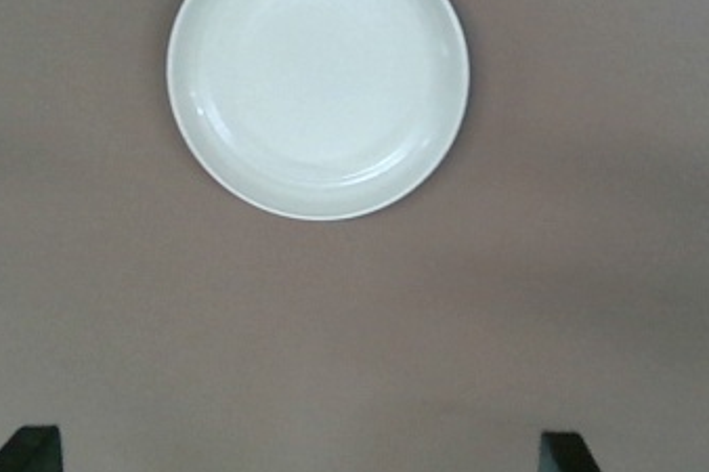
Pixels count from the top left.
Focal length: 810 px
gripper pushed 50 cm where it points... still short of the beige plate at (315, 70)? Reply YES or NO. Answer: NO
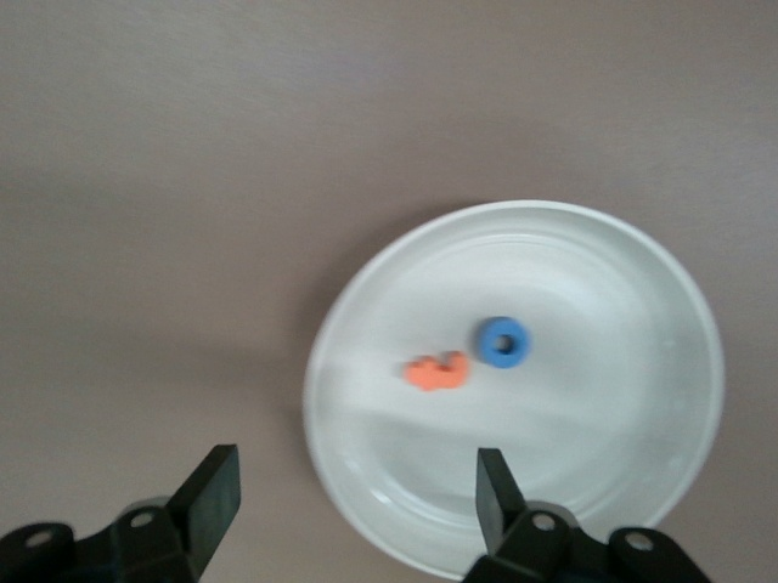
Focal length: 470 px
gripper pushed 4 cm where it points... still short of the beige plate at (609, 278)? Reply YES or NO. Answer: YES
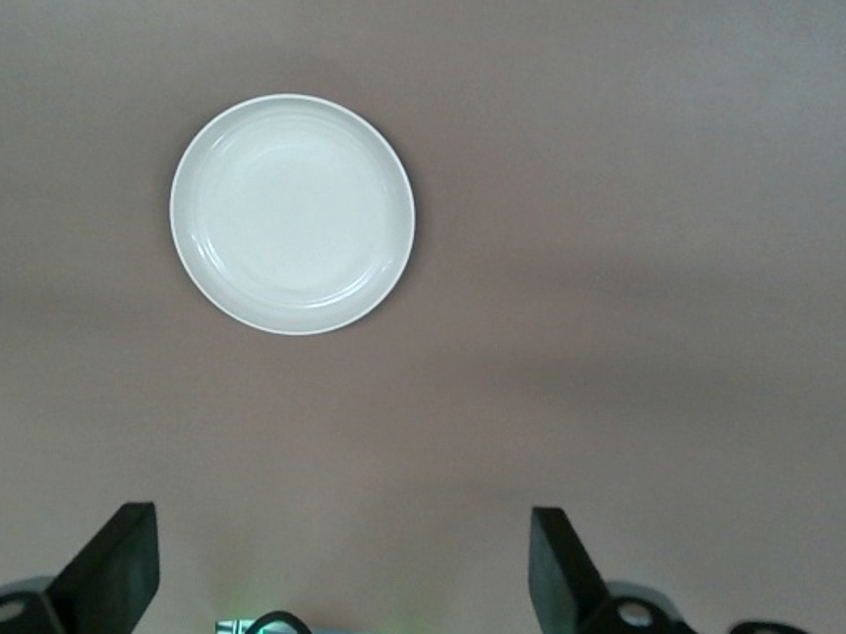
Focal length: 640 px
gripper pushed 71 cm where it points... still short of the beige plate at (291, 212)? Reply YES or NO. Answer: NO
